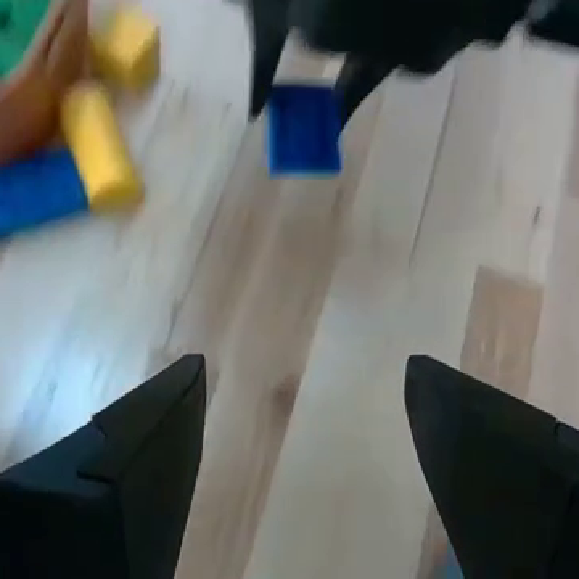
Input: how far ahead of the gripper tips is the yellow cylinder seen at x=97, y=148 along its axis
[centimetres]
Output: About 19.0 centimetres, forward only.
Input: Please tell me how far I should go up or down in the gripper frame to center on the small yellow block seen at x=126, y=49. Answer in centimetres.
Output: You'd move 8.5 centimetres up.
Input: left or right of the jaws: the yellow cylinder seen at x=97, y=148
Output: Should be left.
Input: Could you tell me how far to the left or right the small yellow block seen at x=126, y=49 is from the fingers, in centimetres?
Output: About 8.5 centimetres to the left, I think.
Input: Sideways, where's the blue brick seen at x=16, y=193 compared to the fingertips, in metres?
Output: Maybe 0.136 metres to the left.
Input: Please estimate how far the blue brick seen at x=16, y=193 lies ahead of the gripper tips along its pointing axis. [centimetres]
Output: 17.3 centimetres forward.
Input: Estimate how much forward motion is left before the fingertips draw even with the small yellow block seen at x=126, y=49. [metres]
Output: Estimated 0.223 metres.
